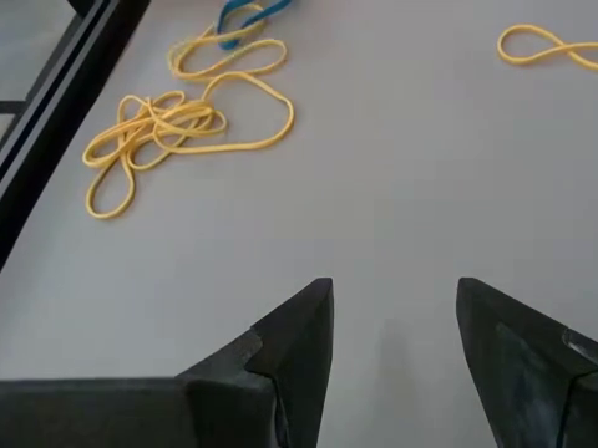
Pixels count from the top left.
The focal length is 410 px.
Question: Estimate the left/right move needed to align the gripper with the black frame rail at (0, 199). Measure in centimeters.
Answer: left: 20.3 centimeters

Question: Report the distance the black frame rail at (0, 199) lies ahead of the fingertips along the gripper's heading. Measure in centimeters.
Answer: about 11.0 centimeters

